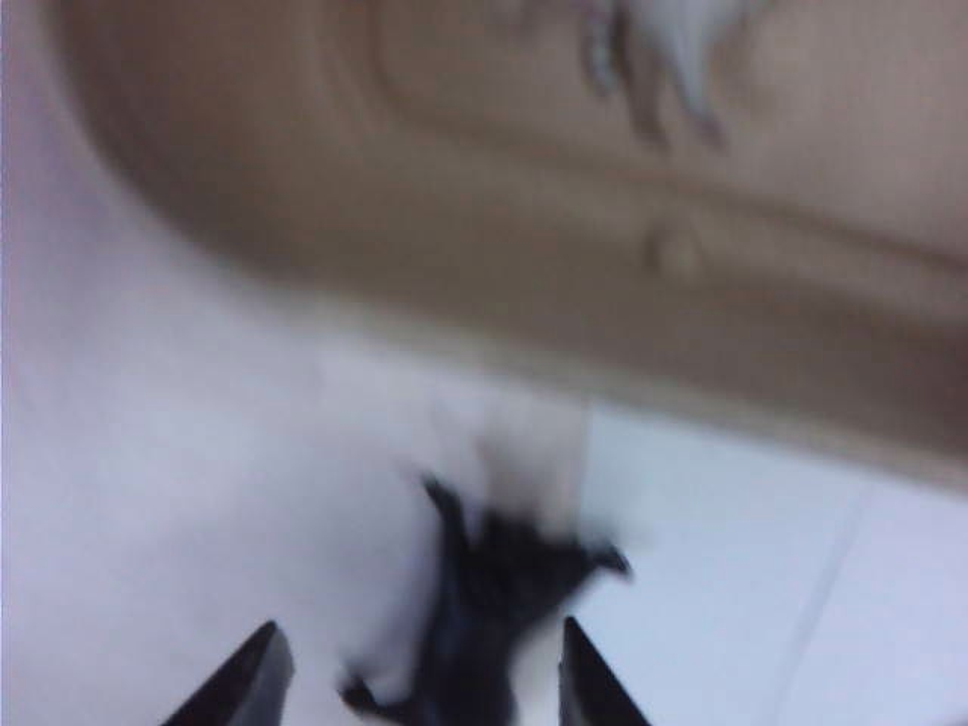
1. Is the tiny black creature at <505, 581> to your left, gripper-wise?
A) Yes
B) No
B
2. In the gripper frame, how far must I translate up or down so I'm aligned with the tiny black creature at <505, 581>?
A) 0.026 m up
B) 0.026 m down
B
